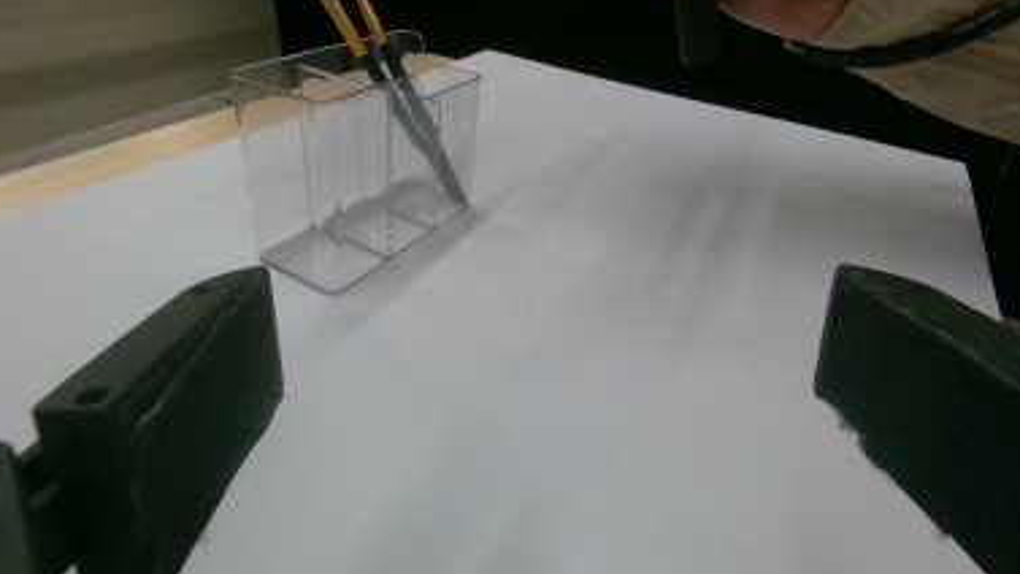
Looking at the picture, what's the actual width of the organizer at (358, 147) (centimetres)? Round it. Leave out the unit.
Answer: 13
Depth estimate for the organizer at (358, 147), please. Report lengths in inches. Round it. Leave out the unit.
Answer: 10
